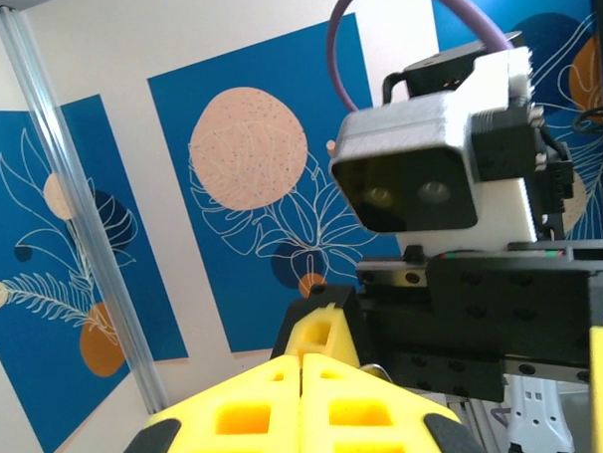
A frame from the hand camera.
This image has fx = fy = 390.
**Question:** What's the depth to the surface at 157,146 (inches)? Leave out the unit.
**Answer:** 31.2

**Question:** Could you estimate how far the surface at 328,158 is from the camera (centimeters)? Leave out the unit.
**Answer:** 73.6

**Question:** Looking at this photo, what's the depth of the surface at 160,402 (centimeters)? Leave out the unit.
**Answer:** 96.5

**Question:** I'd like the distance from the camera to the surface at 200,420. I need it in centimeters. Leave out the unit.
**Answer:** 6.5

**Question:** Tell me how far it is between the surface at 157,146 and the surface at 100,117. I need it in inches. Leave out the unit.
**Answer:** 5.3

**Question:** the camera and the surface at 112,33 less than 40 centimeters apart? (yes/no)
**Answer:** no

